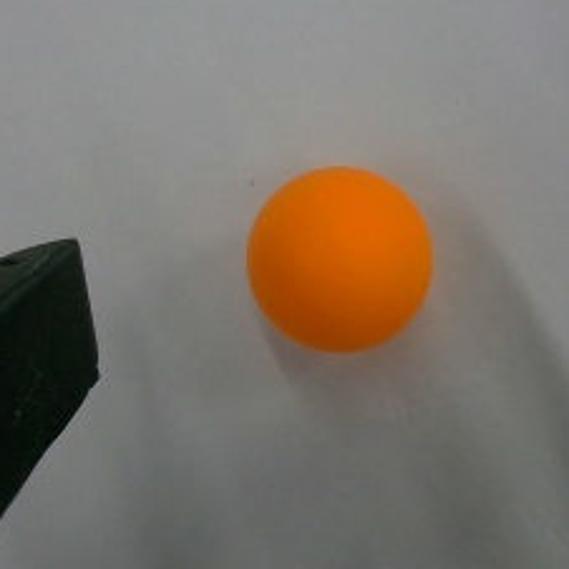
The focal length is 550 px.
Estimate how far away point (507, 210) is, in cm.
13.7
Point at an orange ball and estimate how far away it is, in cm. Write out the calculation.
Position in the image: (341, 242)
Endpoints: (247, 259), (431, 259)
Size in the image = 431 - 247 = 184 px
Actual size ≈ 3.8 cm
Distance = focal length * actual size / size in the image = 550 * 3.8 / 184 = 11.4 cm
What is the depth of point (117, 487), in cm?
13.7
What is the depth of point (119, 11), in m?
0.155
